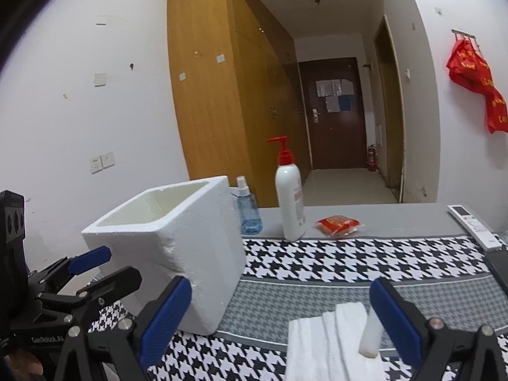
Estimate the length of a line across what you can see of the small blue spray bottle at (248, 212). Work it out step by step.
Actual size ≈ 13.2 cm
Edge pixels: (243, 176), (252, 234)
Size in pixels = √((252 - 243)² + (234 - 176)²) = 59 px
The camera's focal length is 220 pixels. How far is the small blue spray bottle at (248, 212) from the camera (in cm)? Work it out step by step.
Depth = focal length · actual size / size in pixels = 220 · 13.2 / 59 = 49.2 cm
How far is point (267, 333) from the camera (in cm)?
23.7
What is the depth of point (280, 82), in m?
2.173
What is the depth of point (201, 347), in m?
0.220
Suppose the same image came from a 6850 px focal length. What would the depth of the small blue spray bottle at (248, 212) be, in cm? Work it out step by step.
Depth = focal length · actual size / size in pixels = 6850 · 13.2 / 59 = 1532.5 cm
